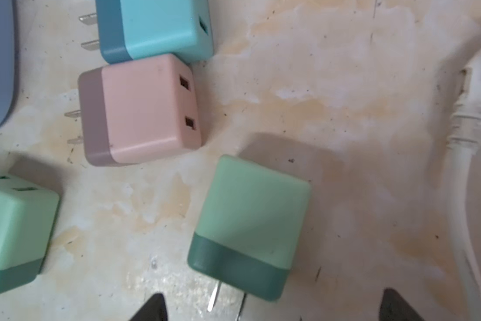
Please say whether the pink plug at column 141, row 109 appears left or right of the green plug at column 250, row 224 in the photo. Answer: left
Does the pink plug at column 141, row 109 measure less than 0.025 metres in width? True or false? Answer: false
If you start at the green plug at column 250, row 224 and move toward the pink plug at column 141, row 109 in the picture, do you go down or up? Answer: up
